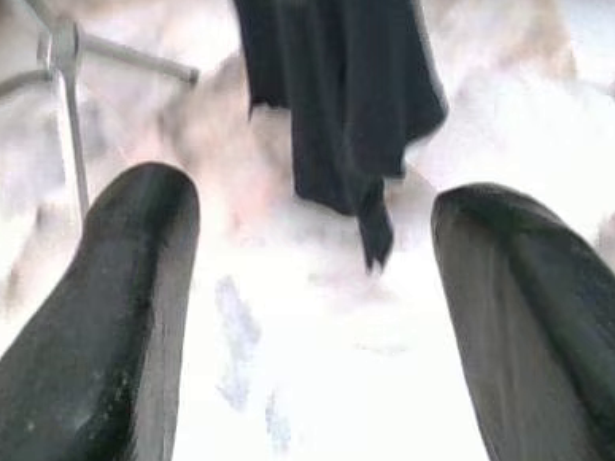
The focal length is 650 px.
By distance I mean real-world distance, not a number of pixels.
From pixel <363, 398> to pixel <123, 142> it is 617 mm.
Looking through the camera, pixel <255, 42> is about 787 mm away.
Between pixel <237, 177> and pixel <363, 398>, the lens is nearest to pixel <363, 398>.
The image puts pixel <7, 232> at a depth of 1049 mm.
The z-distance from the camera to pixel <250, 439> is 813 mm.
Of pixel <123, 142> and pixel <235, 406>, the one sitting further away is pixel <123, 142>.
